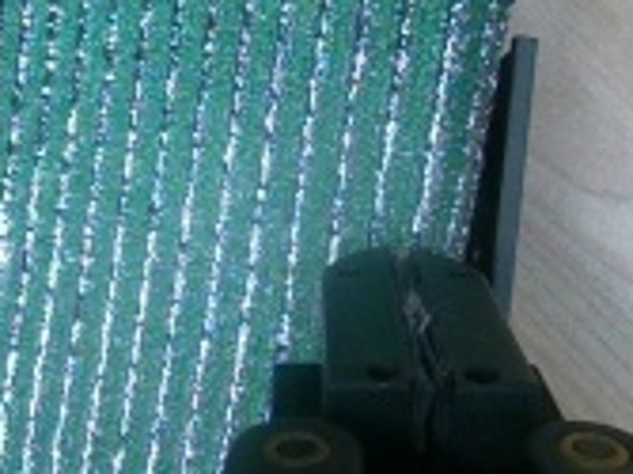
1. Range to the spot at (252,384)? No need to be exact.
About 13 cm.
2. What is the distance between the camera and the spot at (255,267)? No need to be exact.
About 13 cm.
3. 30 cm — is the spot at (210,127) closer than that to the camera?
Yes.
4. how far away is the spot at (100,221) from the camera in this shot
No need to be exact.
About 13 cm.
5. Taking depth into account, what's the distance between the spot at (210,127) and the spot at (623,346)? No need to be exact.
About 9 cm.
